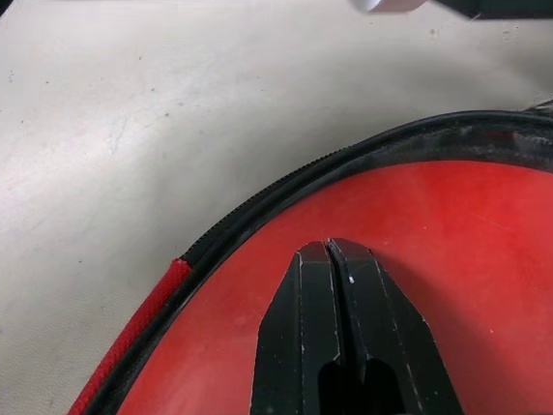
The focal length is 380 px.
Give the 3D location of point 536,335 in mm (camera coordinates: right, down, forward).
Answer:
(62, 30, 88)

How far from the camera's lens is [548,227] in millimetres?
101

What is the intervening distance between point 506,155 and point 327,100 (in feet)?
0.249

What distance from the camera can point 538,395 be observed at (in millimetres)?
82

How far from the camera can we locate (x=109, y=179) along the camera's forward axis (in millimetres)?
158

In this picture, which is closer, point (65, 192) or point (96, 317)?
point (96, 317)

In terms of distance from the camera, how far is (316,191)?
0.116m

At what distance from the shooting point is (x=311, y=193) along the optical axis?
116mm

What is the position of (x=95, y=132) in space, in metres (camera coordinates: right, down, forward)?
(-0.084, -0.035, 0.179)

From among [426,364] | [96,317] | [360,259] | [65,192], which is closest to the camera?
[426,364]

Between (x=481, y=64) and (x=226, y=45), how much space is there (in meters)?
0.124

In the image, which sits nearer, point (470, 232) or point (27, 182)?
point (470, 232)

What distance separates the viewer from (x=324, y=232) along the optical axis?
0.353 feet

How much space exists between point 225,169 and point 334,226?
60mm

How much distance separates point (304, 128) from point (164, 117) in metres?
0.066

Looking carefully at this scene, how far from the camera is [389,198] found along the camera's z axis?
112 millimetres

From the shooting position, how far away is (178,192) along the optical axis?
0.485 ft
